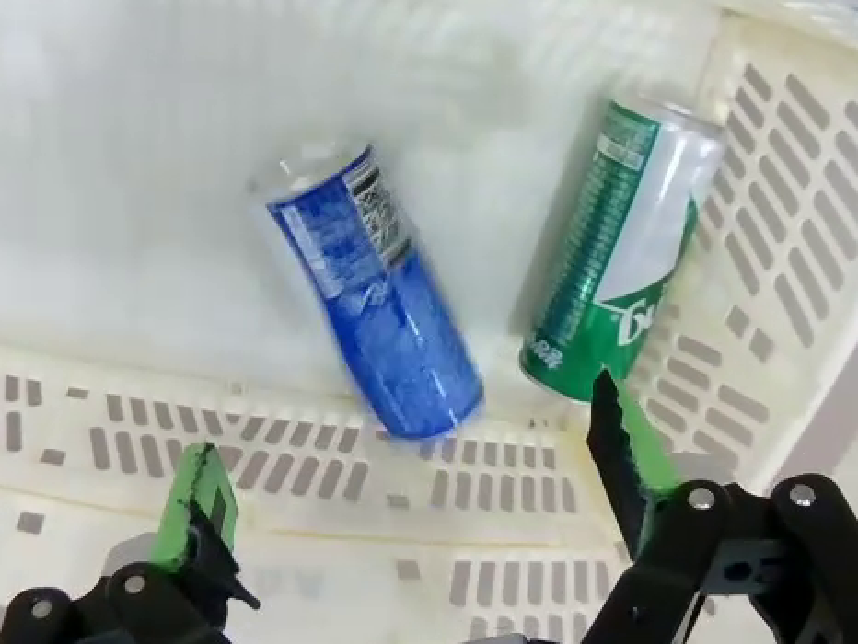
1. Determine the length of the blue can at (371, 287).
A. 8.7 cm B. 13.7 cm
B
2. Is the blue can at (371, 287) small enough across to fit a 10 cm opening?
A. Yes B. No
A
3. Range to the blue can at (371, 287)?
A. 5.4 cm B. 11.7 cm C. 25.3 cm
C
4. distance from camera to the green can at (623, 253)?
A. 45.9 cm B. 25.6 cm C. 14.3 cm
B
